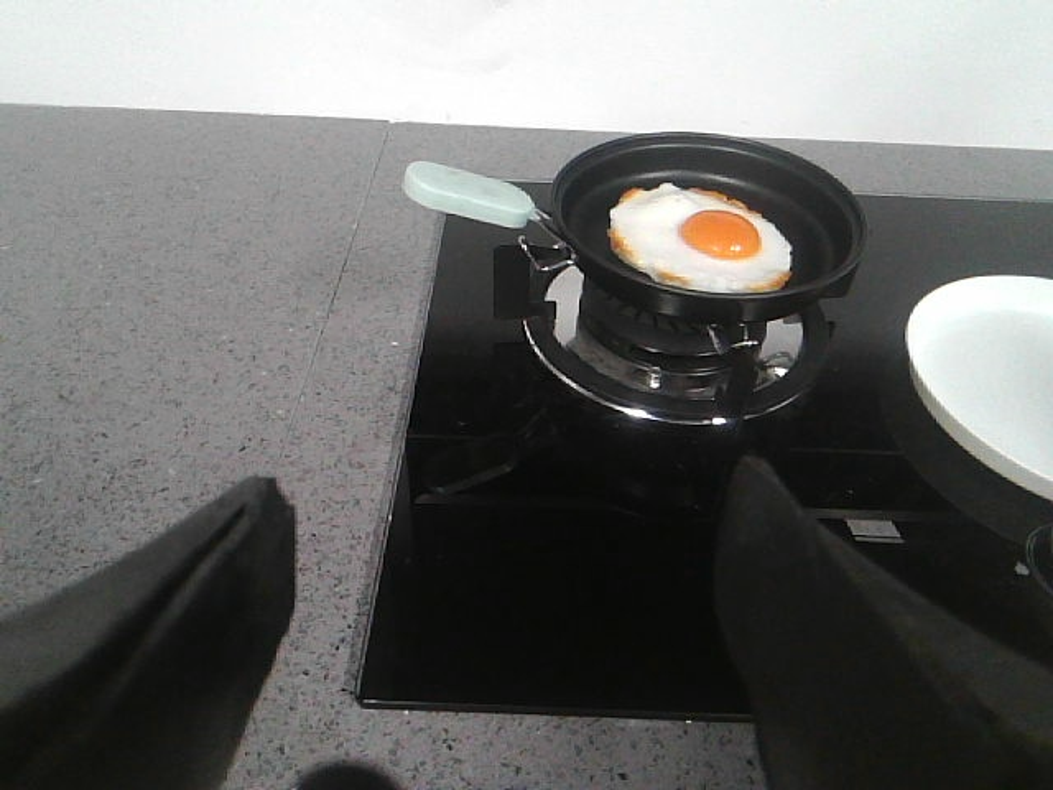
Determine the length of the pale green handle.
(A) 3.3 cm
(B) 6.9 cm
(B) 6.9 cm
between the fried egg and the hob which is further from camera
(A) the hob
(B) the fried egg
(B) the fried egg
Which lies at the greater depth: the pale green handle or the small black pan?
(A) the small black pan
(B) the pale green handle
(A) the small black pan
